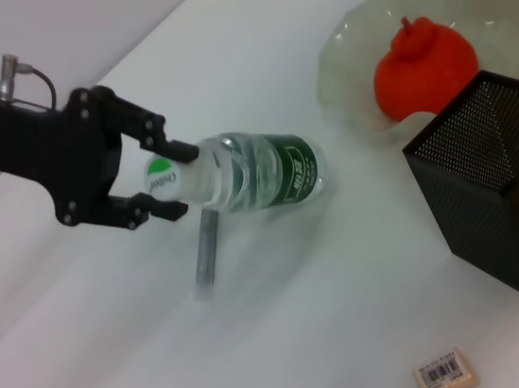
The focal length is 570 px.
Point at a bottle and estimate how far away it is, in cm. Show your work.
Pixel: (242, 171)
Endpoints: (236, 133), (236, 210)
Size in the image = 210 - 133 = 77 px
Physical size ~ 5.4 cm
Distance = focal length * physical size / size in the image = 570 * 5.4 / 77 = 40.0 cm
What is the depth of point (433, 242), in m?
0.416
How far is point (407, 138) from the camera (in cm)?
49.1
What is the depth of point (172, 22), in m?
0.878
